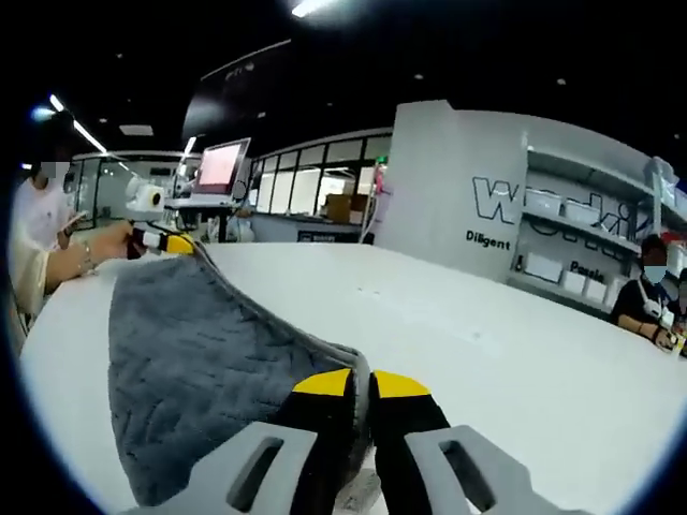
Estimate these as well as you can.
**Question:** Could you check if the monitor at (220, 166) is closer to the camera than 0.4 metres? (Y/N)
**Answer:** N.

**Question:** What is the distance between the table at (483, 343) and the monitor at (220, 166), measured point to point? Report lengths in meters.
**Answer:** 0.97 metres.

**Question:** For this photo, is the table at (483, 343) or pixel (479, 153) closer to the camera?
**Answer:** The table at (483, 343).

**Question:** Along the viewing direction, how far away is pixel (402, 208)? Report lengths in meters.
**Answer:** 2.64 metres.

